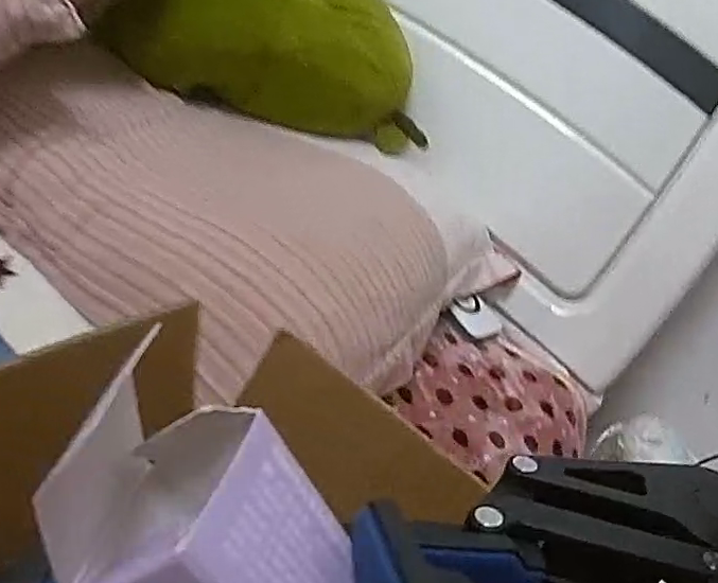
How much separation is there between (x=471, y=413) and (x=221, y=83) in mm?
404

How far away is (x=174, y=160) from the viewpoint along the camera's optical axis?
52.1cm

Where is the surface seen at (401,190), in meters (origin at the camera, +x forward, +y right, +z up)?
(0.609, 0.041, 0.095)

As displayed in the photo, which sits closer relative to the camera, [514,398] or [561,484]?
[561,484]

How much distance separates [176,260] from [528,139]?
17.57 inches

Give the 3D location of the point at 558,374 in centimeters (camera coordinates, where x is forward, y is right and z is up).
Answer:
(68.8, 22.1, -8.6)

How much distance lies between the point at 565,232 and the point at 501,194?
8.5 cm

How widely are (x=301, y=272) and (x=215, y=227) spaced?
0.229ft

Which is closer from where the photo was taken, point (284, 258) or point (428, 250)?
point (284, 258)

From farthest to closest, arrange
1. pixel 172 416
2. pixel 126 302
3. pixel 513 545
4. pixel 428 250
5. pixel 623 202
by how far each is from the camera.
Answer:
pixel 623 202, pixel 428 250, pixel 126 302, pixel 172 416, pixel 513 545

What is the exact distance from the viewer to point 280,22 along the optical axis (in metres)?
0.595

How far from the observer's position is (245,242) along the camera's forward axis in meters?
0.451

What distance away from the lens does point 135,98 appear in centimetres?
59.3

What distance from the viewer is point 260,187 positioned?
1.711 ft

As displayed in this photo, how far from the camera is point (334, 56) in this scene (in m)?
0.614

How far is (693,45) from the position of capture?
617 mm

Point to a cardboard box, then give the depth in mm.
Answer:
[36,436], 179 mm

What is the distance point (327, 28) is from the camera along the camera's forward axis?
609mm
